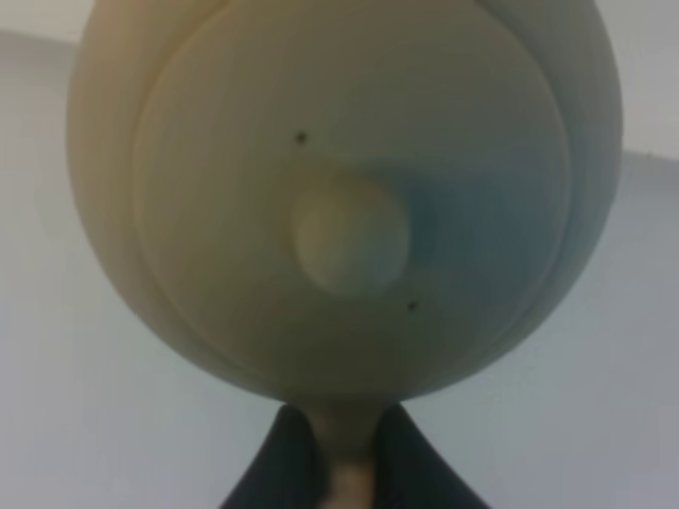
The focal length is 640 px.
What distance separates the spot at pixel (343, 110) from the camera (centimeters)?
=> 8.7 cm
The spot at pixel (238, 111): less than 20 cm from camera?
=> yes
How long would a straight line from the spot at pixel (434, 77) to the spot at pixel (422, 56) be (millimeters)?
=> 3 mm
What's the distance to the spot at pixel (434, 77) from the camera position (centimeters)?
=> 8.8 cm
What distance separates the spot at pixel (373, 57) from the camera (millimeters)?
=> 86 mm
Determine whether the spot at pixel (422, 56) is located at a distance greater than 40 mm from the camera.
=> yes
